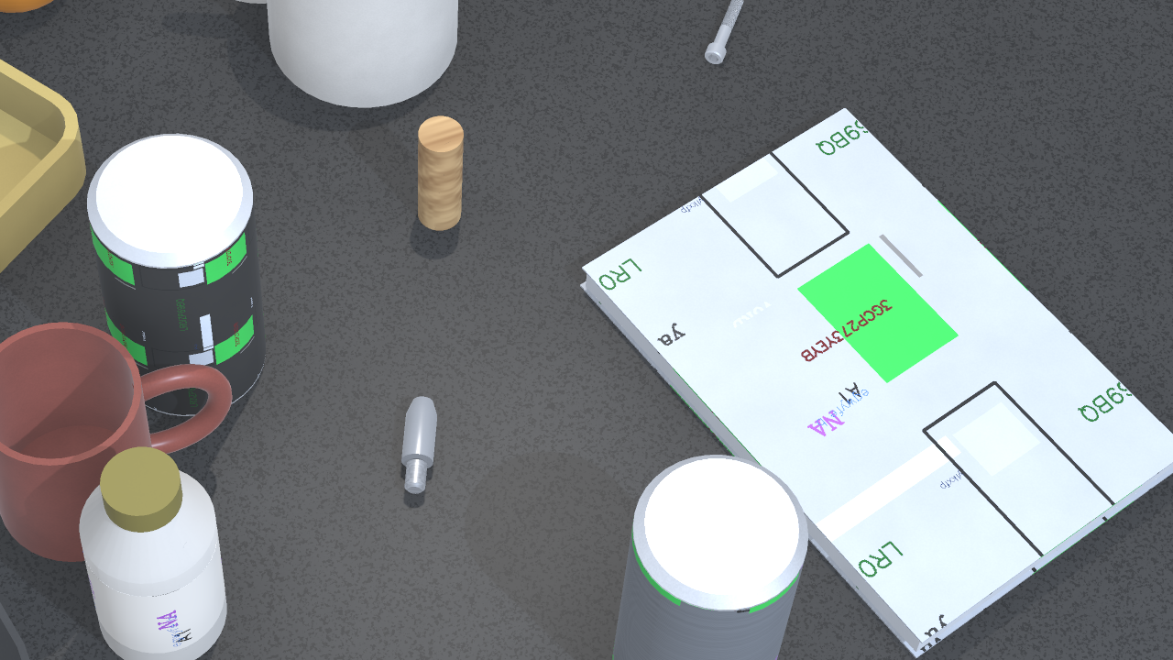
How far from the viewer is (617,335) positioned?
115.1cm

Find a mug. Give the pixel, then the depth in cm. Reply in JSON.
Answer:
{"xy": [73, 414], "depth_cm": 109.7}

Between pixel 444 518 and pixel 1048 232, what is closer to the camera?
pixel 444 518

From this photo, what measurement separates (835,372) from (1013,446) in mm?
83

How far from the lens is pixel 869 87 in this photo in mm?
1237

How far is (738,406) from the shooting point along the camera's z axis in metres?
1.117

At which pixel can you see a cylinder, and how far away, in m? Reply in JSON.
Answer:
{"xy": [440, 172], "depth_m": 1.139}

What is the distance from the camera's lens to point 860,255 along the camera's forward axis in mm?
1164

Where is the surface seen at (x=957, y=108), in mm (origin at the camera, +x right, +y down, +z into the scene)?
(177, -106, 1233)

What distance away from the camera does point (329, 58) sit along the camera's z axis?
1.185 meters

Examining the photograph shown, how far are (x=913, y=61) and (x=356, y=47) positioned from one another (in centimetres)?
27.3

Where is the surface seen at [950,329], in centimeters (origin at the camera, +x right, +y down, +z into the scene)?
(16.2, 0.0, 114.5)

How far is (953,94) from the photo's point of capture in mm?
1237

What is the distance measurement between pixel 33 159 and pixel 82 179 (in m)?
0.026

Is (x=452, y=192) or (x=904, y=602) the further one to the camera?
(x=452, y=192)

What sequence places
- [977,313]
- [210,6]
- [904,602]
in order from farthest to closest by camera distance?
[210,6] > [977,313] > [904,602]

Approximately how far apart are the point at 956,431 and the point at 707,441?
10.8 centimetres

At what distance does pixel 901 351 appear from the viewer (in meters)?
1.137

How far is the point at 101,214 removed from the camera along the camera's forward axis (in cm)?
102.2
